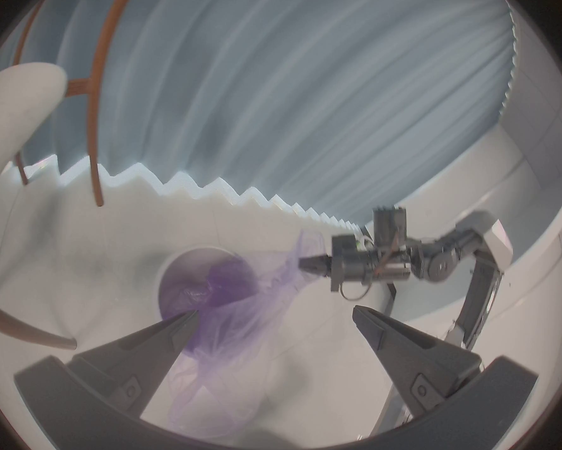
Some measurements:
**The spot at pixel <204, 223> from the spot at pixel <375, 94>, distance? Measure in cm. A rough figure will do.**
approx. 90 cm

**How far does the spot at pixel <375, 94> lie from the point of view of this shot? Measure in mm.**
approx. 531 mm

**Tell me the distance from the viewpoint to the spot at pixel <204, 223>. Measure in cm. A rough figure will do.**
approx. 62 cm

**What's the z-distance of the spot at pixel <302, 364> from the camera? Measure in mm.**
approx. 542 mm

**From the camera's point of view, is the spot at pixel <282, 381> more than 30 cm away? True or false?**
true

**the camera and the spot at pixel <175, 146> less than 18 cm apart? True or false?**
false

